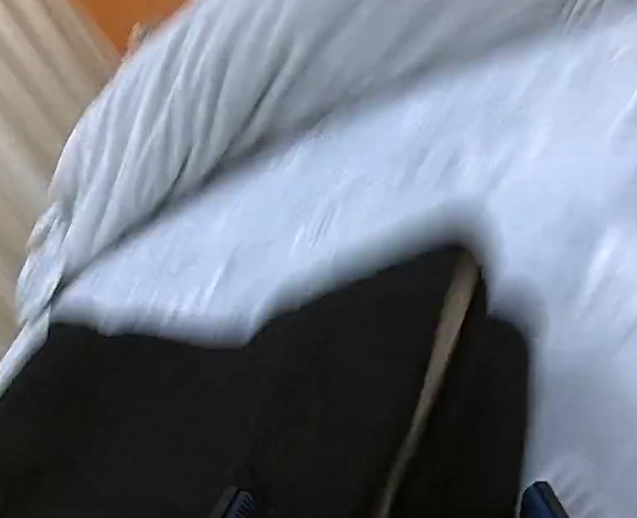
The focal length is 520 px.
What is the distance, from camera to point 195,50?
0.645 m

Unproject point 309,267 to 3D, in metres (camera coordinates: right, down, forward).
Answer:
(-0.006, 0.005, 0.361)

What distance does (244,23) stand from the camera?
0.605 m

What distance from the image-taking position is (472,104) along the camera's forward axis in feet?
1.523

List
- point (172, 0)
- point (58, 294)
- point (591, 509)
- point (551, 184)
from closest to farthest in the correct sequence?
point (591, 509)
point (551, 184)
point (58, 294)
point (172, 0)

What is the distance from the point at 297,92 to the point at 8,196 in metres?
1.328

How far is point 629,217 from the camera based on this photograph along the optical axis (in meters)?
0.221

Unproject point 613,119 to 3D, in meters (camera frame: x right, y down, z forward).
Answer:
(0.197, -0.105, 0.309)

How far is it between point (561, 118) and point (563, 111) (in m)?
0.015

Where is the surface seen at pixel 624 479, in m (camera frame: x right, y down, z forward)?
(0.092, 0.064, 0.126)

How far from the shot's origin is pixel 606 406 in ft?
0.495

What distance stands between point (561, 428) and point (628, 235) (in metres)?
0.109

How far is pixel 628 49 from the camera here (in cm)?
40.5

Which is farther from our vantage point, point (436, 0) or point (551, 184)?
point (436, 0)

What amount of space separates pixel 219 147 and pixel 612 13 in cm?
53.8

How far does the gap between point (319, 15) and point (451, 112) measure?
21.8 cm

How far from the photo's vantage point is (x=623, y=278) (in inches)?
7.60

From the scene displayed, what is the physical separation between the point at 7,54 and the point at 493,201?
1.977 metres

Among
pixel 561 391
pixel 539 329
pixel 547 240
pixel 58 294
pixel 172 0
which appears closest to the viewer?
pixel 561 391

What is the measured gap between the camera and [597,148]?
28.8cm

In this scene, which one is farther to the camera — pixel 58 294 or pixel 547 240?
pixel 58 294

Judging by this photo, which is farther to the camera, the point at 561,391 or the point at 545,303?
the point at 545,303

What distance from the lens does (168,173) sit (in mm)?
728
